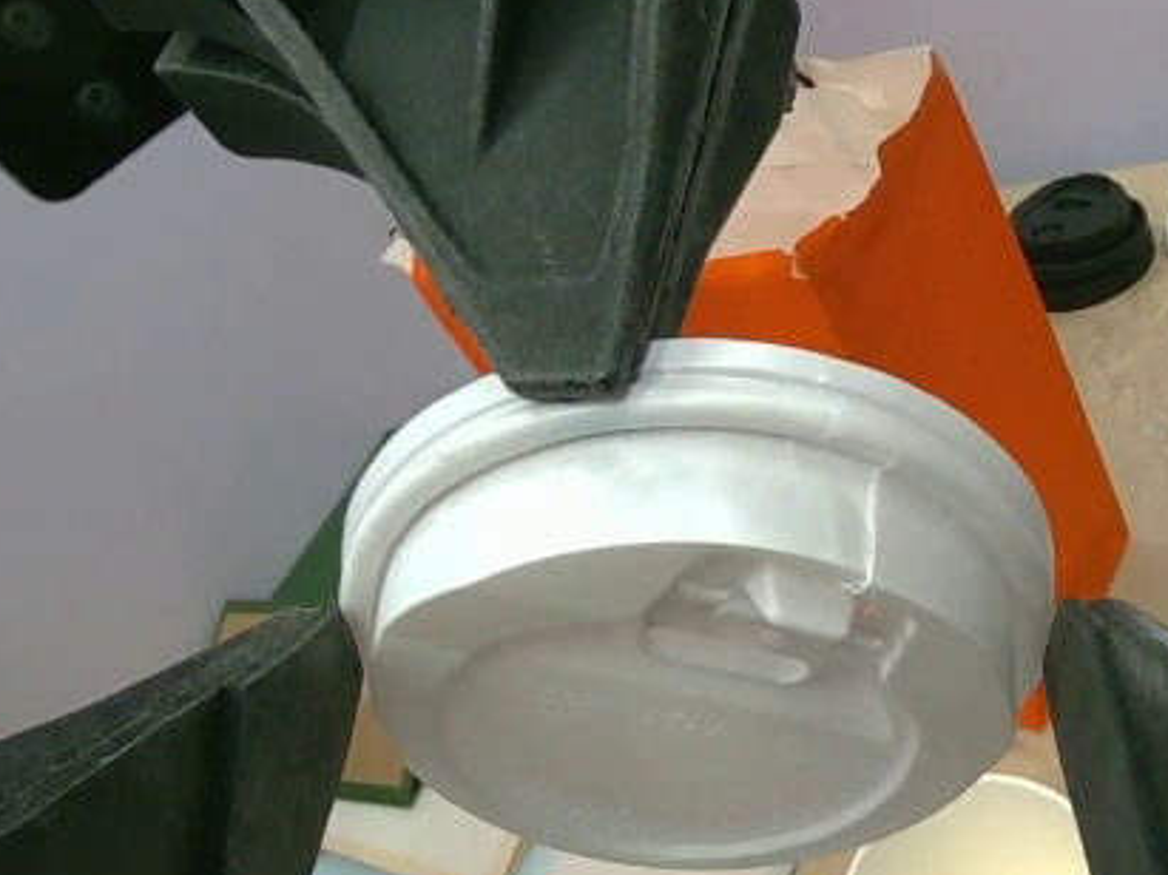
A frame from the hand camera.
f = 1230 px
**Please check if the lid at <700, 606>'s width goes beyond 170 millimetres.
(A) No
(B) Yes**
A

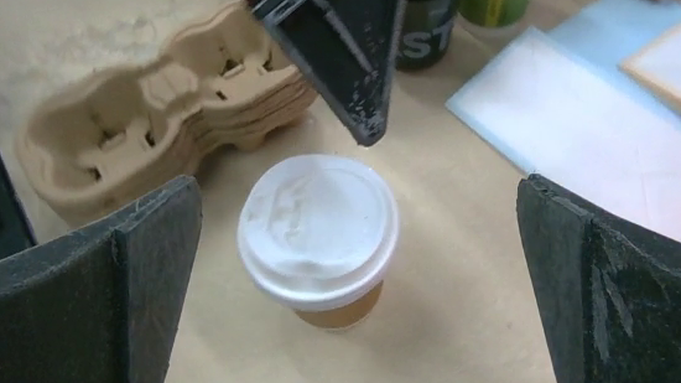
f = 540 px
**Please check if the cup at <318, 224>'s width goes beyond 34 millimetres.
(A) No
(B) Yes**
B

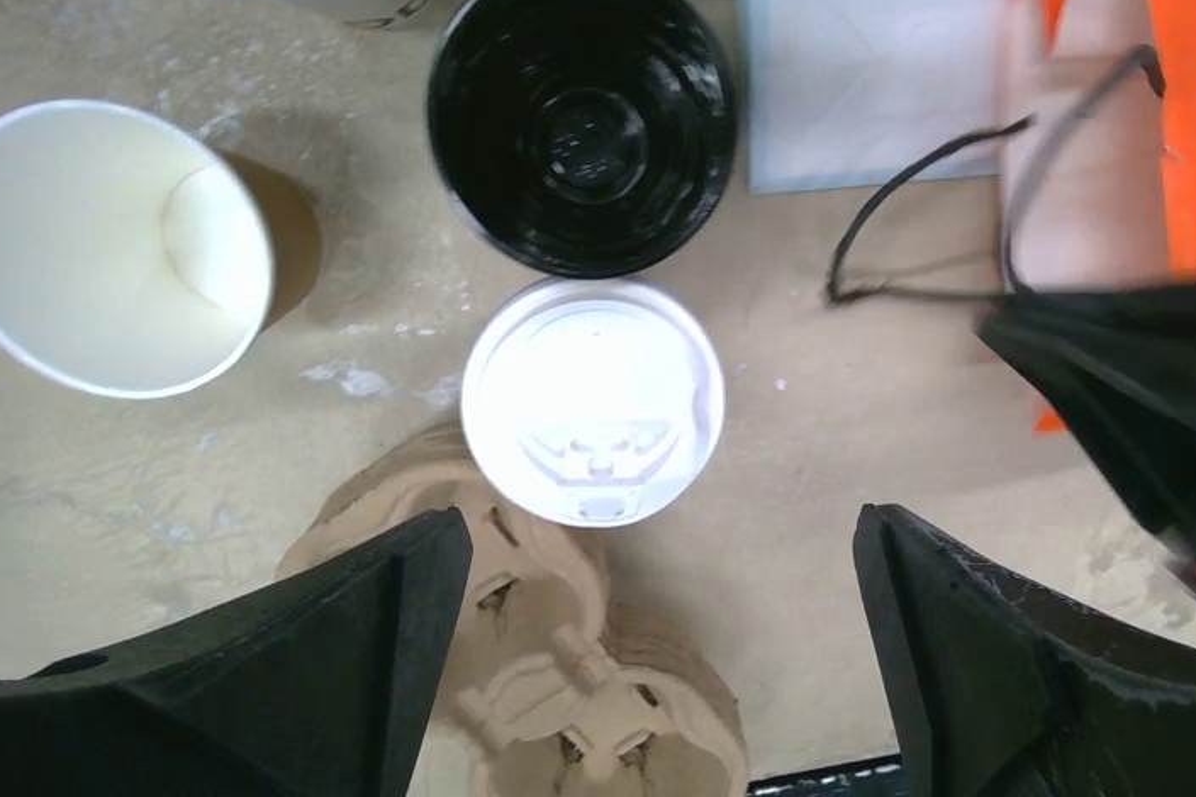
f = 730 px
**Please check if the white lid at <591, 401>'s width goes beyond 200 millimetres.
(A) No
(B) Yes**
A

